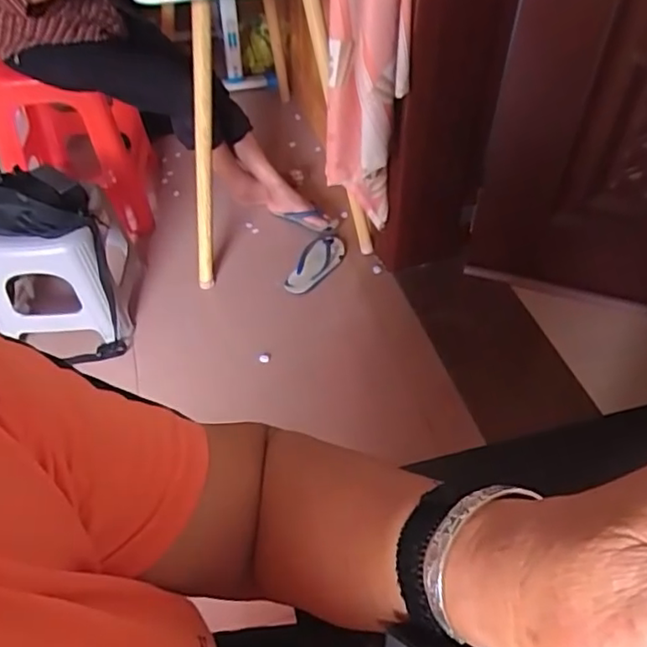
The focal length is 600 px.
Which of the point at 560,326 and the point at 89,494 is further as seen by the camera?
the point at 560,326

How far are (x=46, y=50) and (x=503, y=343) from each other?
129.5cm

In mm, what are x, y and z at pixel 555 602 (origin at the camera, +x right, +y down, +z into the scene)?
(60, 72, 155)

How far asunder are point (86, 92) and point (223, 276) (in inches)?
23.31

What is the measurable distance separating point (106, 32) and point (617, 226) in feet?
4.224

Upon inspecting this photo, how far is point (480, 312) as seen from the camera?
5.383 feet

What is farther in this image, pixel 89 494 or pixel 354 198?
pixel 354 198

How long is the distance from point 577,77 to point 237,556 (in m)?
1.284

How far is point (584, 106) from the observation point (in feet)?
4.234

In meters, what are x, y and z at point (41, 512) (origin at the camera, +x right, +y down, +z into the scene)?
(-0.099, 0.066, 0.215)

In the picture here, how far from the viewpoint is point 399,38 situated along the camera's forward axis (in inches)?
45.86

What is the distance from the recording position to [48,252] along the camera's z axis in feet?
4.144

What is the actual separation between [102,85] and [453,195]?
2.901 feet

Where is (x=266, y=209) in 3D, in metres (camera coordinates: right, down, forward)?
(-0.172, -0.343, 1.812)

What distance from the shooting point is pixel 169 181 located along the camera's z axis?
1.956m

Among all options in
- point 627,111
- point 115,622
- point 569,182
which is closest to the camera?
point 115,622

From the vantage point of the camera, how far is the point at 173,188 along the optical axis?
193.2 centimetres

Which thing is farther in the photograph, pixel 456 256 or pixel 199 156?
pixel 456 256

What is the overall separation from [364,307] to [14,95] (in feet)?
3.310

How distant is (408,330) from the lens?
167.9cm

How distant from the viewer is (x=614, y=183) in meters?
1.387

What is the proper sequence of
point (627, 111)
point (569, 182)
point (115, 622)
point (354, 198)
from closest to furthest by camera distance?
point (115, 622), point (627, 111), point (569, 182), point (354, 198)

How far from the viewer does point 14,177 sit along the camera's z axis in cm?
125.3
